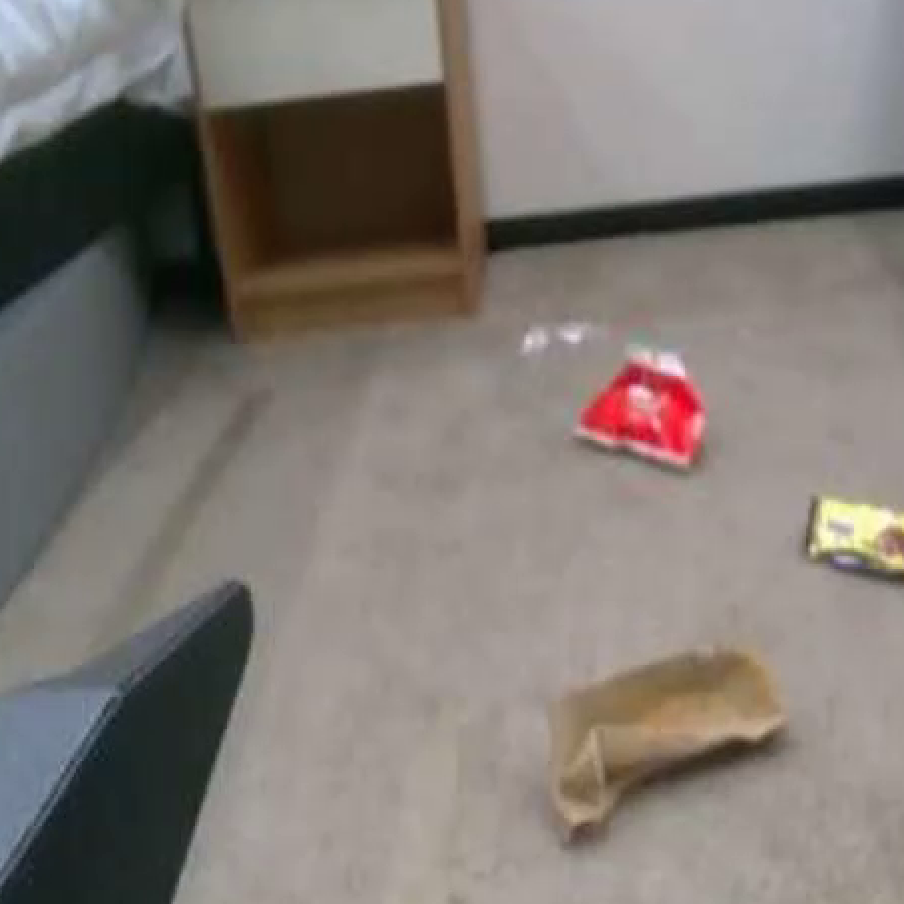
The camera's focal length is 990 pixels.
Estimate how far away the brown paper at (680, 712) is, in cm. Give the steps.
True size ≈ 17.7 cm
Endpoints: (548, 777), (770, 669)
Size in the image = √((770 - 548)² + (777 - 669)²) = 247 px
Depth = focal length × true size / size in the image = 990 × 17.7 / 247 = 70.9 cm
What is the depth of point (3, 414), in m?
1.044
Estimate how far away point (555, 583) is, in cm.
96.2
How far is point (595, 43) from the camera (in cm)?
177.4
